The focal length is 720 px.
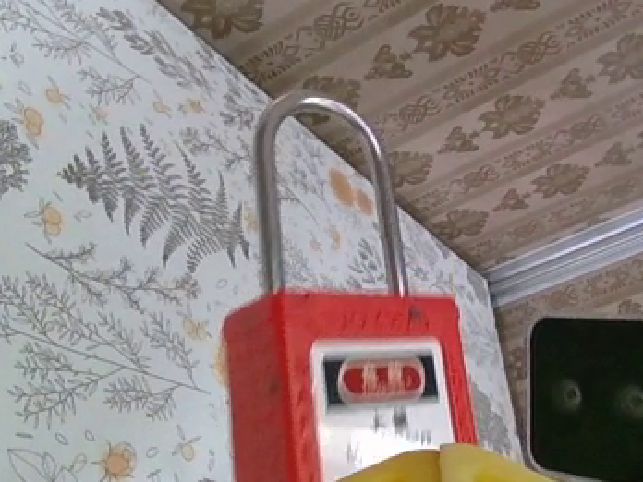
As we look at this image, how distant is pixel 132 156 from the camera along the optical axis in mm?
481

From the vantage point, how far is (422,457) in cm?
8.7

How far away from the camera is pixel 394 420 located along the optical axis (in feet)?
0.40

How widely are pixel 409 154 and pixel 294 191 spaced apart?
200 millimetres

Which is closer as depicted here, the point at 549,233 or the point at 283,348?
the point at 283,348

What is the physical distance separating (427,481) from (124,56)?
481 mm

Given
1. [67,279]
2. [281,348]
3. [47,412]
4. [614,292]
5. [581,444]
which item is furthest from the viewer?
[614,292]

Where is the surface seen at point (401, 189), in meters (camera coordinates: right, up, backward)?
(0.095, 0.060, -0.836)

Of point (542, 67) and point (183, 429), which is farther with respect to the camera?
point (542, 67)

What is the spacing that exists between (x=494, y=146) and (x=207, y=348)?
0.44 metres

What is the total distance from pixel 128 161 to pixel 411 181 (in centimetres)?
41.4

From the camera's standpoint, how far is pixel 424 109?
72.8 centimetres

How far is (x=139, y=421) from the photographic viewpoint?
405 millimetres

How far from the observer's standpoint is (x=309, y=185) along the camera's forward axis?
0.66 metres

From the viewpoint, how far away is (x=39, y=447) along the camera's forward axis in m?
0.35

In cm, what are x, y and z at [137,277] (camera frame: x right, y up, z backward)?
(-10.7, -2.2, -44.5)

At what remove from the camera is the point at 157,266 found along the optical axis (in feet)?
1.51

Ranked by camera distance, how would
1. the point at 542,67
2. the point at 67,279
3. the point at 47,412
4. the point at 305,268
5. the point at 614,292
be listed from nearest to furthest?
the point at 47,412, the point at 67,279, the point at 305,268, the point at 542,67, the point at 614,292

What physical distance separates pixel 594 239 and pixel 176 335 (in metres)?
0.65

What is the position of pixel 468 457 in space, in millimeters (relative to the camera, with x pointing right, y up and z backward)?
(18, -26, -85)

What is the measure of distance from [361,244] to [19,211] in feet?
1.19

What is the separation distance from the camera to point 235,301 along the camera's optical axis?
1.671 feet
